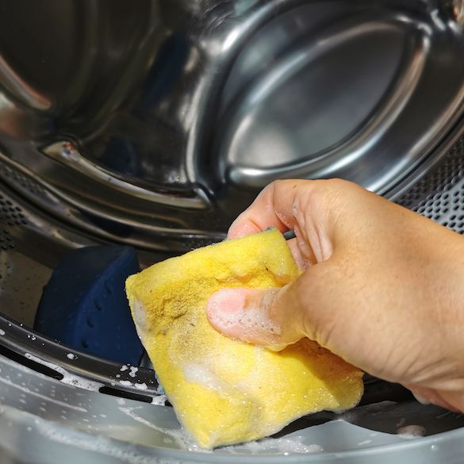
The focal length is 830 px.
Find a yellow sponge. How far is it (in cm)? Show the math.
Pixel: (225, 363)
Edges: (155, 264), (298, 417)
Apparent size = sqrt((298 - 155)**2 + (417 - 264)**2) = 209 px
Actual size ~ 9.5 cm
Distance = focal length * actual size / apparent size = 830 * 9.5 / 209 = 37.7 cm
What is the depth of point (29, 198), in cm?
51.0
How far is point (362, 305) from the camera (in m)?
0.329
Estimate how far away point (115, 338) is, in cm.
45.4
